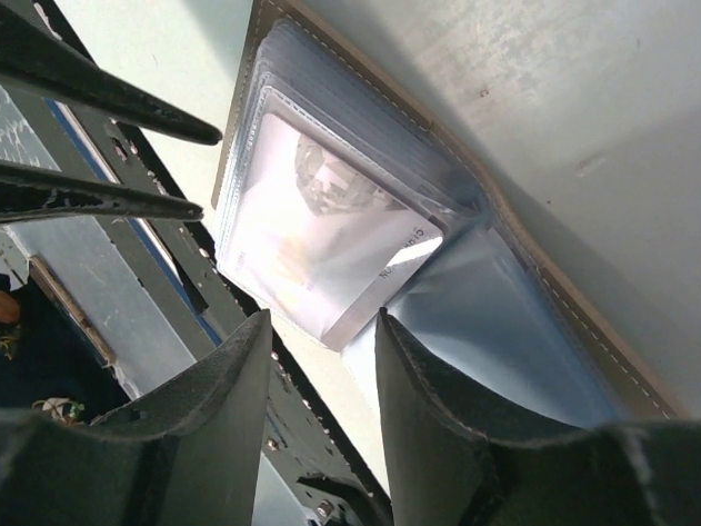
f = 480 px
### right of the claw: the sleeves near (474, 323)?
Yes.

